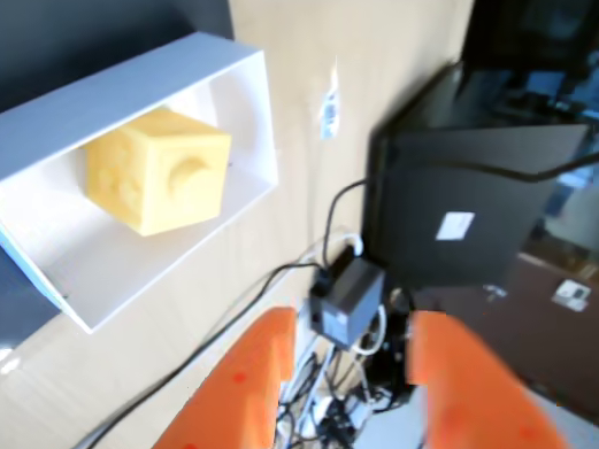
Prompt: Need depth of the surface at (25, 202) from the camera.
Response: 179 millimeters

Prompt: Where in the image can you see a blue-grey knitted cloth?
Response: Not visible

Prompt: what depth is the surface at (61, 312) at
Response: 215 millimeters

Prompt: Locate any box and estimate the distance from the camera (millimeters).
Response: (105, 105), 156 millimeters

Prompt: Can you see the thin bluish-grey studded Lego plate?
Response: No

